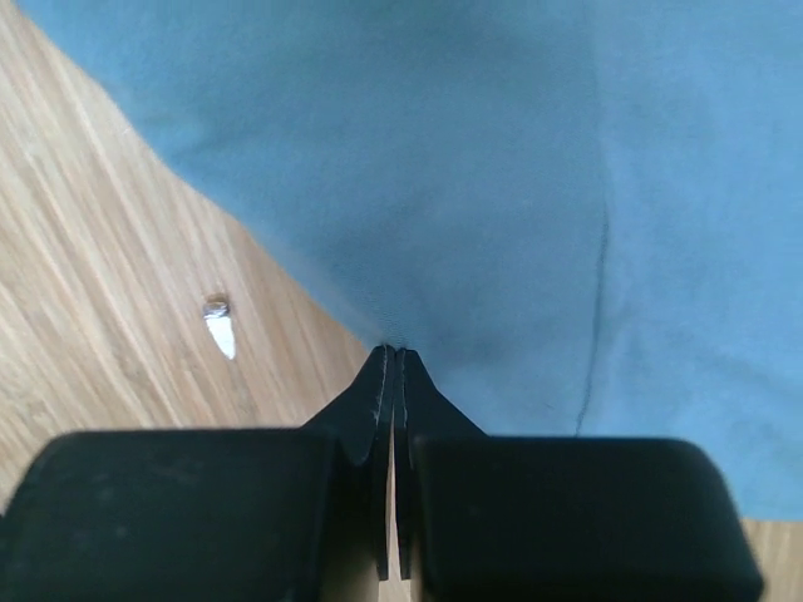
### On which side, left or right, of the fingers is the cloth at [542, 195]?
Right for the cloth.

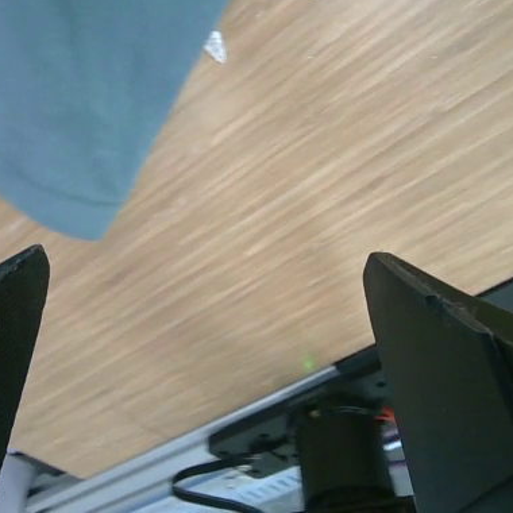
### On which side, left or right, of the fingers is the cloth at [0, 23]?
Left for the cloth.

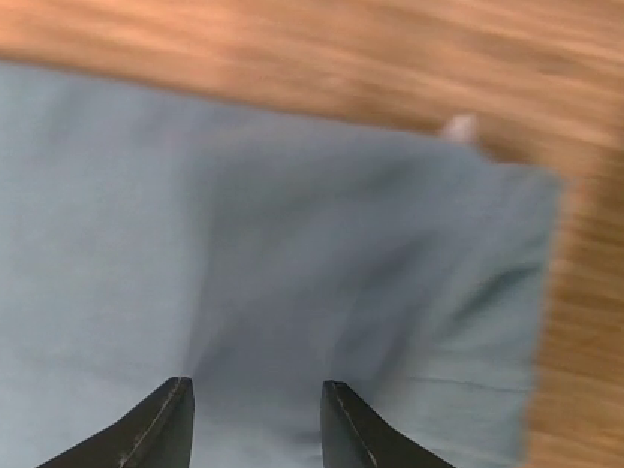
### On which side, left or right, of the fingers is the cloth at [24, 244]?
Left for the cloth.

